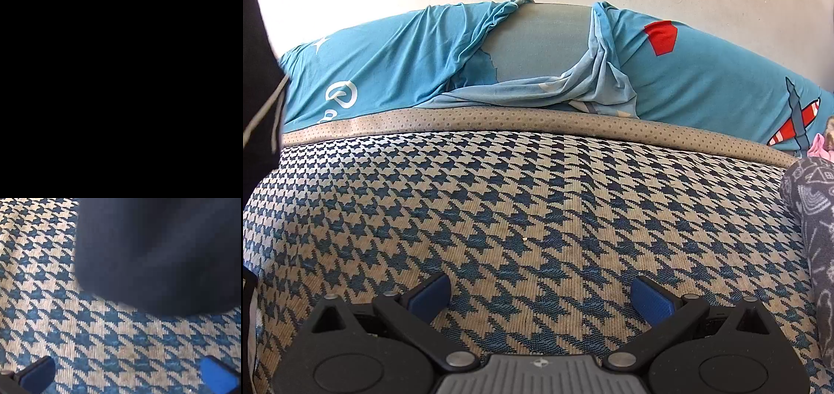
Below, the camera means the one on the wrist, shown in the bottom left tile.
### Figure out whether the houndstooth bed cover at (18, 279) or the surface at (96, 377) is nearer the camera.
the surface at (96, 377)

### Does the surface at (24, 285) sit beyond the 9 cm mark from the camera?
yes

